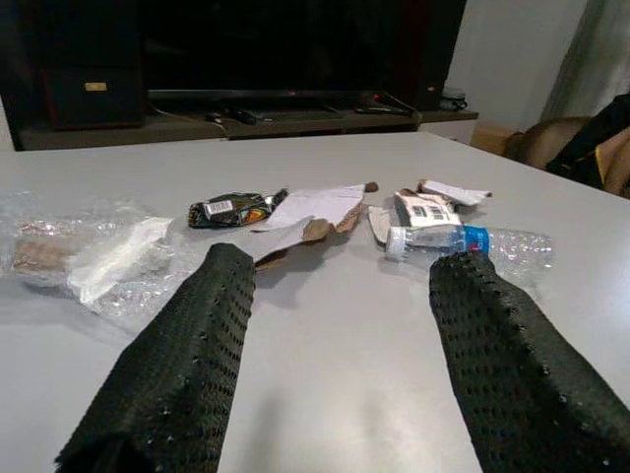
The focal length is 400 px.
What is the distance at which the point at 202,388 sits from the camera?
6.4 centimetres

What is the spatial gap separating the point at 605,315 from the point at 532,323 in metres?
0.370

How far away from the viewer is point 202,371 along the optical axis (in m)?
0.064

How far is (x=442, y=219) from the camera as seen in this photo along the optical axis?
1.403 feet

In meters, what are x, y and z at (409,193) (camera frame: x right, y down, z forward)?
(0.116, -0.046, 0.481)

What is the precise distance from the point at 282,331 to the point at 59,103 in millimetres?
989

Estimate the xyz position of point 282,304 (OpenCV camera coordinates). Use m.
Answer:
(-0.026, 0.059, 0.326)

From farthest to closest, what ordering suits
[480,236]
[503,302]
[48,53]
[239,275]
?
[48,53] → [480,236] → [239,275] → [503,302]

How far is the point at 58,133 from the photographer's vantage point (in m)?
0.987

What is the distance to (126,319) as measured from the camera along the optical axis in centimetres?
28.8

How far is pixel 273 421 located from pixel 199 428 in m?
0.179

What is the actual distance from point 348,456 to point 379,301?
0.148 m

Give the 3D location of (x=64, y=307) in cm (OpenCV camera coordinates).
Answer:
(-18.6, 5.7, 29.6)

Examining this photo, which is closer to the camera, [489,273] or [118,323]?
[489,273]

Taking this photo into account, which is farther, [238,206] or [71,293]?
[238,206]

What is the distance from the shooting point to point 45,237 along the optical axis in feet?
0.973

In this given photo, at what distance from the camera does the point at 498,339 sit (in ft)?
0.230

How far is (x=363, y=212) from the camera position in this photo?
51.1cm

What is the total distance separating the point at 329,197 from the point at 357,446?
0.285 metres

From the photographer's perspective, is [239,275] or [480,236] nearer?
[239,275]

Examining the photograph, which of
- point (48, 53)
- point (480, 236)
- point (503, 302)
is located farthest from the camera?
point (48, 53)

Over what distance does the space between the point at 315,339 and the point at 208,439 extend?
227mm

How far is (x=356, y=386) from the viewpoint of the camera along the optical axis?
25.5cm
